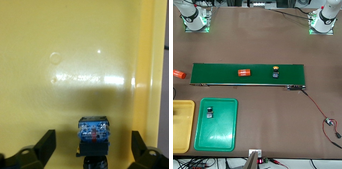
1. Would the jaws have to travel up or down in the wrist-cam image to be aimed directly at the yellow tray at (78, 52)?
Up
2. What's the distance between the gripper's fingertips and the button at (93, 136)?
1.0 centimeters
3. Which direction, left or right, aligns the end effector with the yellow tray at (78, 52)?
Left
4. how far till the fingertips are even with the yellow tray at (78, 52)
3.0 centimeters
